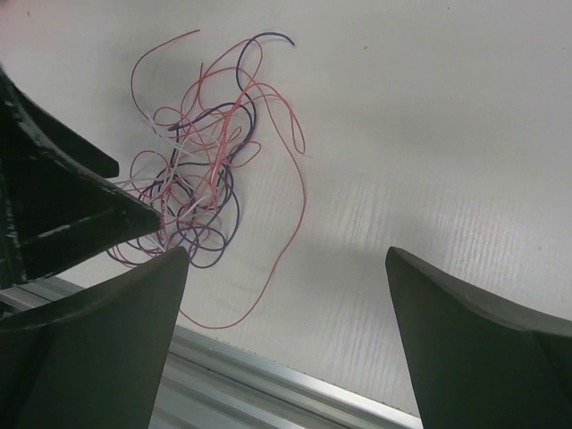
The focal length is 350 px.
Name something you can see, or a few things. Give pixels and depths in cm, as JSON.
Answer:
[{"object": "rail", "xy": [268, 378], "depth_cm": 28.6}]

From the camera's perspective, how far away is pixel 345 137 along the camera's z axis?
0.274 m

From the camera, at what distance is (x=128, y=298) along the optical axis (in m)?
0.095

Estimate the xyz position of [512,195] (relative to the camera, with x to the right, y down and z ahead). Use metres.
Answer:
(0.151, -0.012, 0.235)

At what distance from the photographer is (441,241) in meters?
0.248

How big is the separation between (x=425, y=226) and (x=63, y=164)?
226mm

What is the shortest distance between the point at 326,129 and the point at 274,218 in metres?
0.083

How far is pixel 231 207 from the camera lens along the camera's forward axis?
0.302 metres

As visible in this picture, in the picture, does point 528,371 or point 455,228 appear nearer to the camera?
point 528,371

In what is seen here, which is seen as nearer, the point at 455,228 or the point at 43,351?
the point at 43,351

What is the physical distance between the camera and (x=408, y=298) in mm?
124

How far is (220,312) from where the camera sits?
301mm

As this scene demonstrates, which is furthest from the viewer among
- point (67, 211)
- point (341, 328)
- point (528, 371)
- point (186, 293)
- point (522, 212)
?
point (186, 293)

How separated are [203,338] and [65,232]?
0.172 m

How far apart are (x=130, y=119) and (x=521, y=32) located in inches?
13.30

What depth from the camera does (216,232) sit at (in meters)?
0.305

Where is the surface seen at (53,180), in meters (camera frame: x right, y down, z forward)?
(-0.110, -0.016, 0.160)

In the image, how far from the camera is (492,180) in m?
0.239
